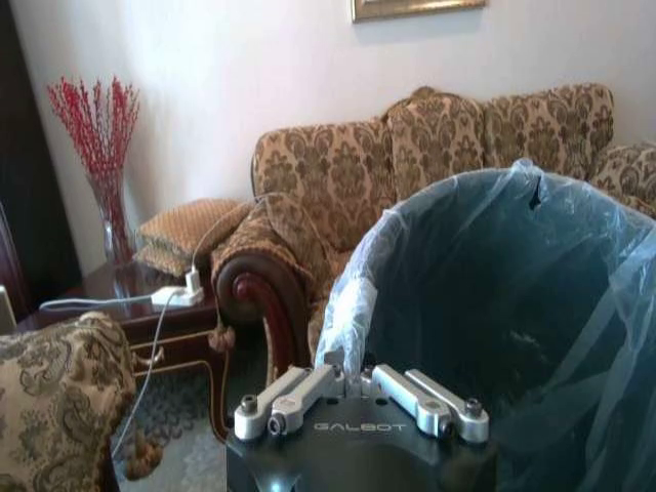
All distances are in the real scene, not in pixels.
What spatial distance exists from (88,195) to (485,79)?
254.7cm

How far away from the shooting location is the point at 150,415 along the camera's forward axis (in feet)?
5.189

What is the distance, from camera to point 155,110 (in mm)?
1956

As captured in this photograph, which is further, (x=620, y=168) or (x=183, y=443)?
(x=620, y=168)

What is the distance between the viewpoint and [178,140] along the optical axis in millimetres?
1998

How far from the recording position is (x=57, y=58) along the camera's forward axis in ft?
6.091

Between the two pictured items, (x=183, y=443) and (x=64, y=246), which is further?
(x=64, y=246)

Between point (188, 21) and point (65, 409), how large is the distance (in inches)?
68.45

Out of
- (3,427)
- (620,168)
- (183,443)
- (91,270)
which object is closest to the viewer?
(3,427)

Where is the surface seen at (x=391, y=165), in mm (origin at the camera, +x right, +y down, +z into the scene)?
(335, -347, 1877)

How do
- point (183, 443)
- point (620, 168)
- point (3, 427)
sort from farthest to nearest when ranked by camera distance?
point (620, 168)
point (183, 443)
point (3, 427)

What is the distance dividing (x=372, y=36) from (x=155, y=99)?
133.4 cm

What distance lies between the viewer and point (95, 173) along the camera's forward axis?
1770 millimetres

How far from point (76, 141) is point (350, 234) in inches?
58.34

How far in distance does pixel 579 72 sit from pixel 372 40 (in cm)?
142.1

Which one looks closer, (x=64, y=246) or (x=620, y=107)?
(x=64, y=246)

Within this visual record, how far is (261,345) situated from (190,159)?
3.713 ft

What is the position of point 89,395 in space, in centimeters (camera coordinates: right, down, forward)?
(-53.2, 24.5, 72.5)

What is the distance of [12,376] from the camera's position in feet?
2.337

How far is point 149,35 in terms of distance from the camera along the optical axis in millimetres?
1888

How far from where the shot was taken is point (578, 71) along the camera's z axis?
7.248 ft

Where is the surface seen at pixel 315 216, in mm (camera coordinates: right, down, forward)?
(-89, -124, 1801)

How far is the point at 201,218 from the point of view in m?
1.659
